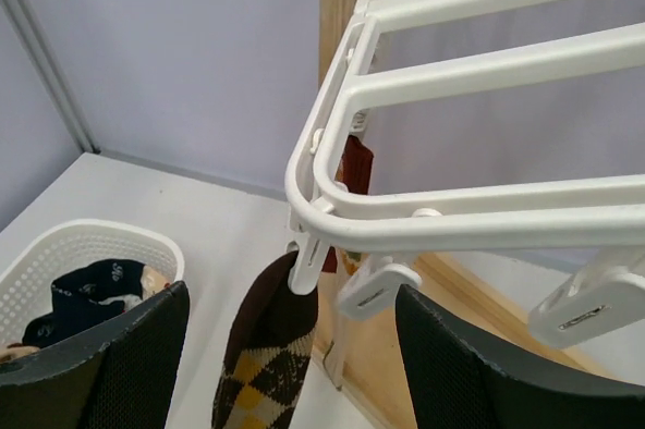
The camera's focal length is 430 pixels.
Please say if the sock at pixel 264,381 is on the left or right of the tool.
left
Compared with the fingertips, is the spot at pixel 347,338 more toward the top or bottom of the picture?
bottom
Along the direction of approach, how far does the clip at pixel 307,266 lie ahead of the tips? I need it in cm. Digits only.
2.7
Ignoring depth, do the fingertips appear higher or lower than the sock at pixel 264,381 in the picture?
higher
